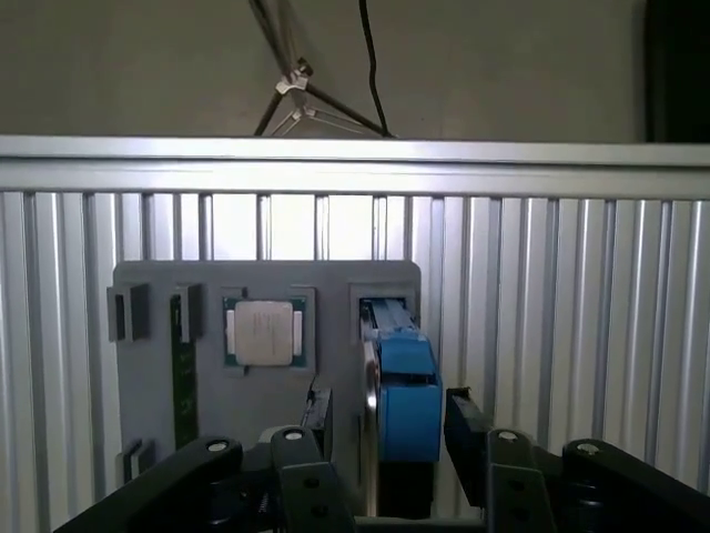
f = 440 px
Operator: Measure the disk at 403,389 to the chip at 266,332, straight line.
Robot: 15.1 cm
Operator: Compute the depth of the disk at 403,389 in camera coordinates.
Robot: 14.7 cm
Operator: What distance separates the green memory stick at 183,365 from the camera?
Robot: 27.9 cm
Operator: Tell me the distance from the camera to the chip at 266,332.
Robot: 28.1 cm
Operator: Tell me how much more distant the tripod at 294,81 is than point 690,255.
Robot: 60.5 cm
Operator: Need depth of point 364,299 from the camera.
Robot: 28.3 cm
Operator: Estimate the distance between the camera and the tray at 155,289.
Robot: 28.7 cm
